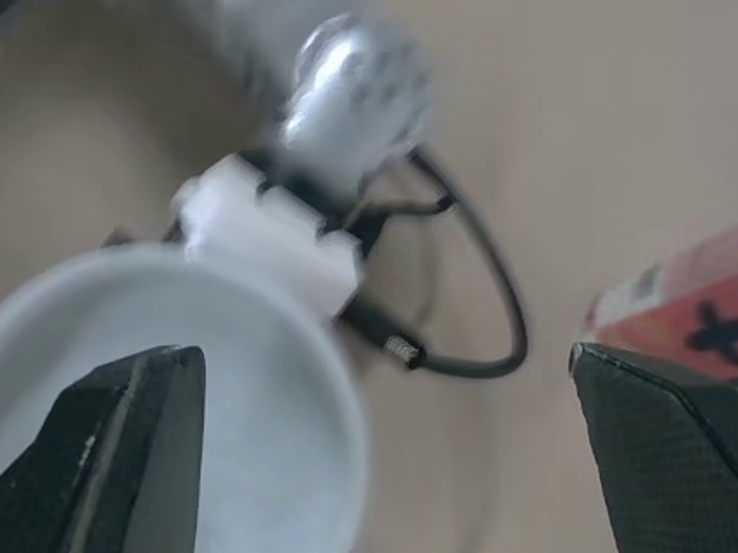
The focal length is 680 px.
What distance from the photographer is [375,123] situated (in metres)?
0.239

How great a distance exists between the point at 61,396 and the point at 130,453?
0.042 ft

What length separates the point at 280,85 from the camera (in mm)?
242

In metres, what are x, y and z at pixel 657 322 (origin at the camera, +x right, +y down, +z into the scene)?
(0.126, 0.020, 0.305)

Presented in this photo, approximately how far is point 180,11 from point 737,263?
0.773 feet

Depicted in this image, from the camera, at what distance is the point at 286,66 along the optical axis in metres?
0.238

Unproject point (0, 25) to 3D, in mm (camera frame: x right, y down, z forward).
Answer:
(-148, -101, 265)

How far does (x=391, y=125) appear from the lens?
24.2 centimetres

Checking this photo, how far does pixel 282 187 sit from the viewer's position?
21.6 centimetres

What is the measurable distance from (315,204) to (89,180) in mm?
95

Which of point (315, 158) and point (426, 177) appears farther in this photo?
point (426, 177)

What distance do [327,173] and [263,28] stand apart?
5.7 cm

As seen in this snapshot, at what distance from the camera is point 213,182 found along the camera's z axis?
172mm

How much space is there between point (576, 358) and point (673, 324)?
21.7 centimetres

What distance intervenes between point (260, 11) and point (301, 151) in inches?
2.12

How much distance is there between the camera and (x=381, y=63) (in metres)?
0.238

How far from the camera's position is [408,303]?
295 mm

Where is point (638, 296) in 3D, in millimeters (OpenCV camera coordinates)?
(123, 9, 319)

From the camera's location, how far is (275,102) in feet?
0.819

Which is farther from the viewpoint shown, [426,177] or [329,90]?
[426,177]
